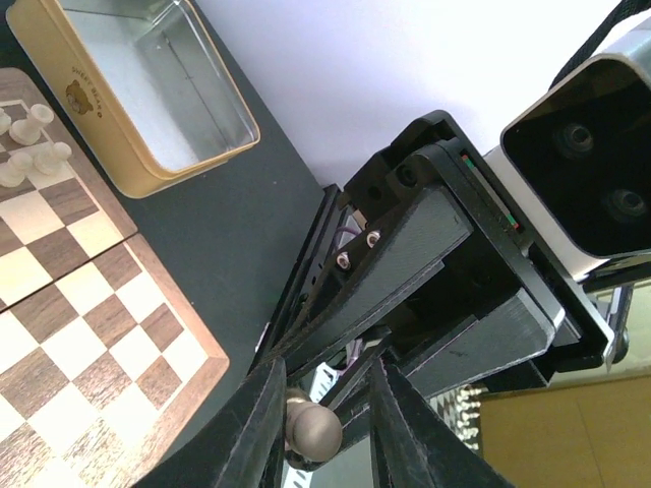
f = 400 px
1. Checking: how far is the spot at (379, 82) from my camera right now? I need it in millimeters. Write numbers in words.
six hundred twenty-six millimetres
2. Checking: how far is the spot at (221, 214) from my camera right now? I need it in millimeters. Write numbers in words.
four hundred fifty-nine millimetres
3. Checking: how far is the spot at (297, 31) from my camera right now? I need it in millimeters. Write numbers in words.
six hundred seven millimetres
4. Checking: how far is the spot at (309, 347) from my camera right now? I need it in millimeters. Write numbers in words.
one hundred three millimetres
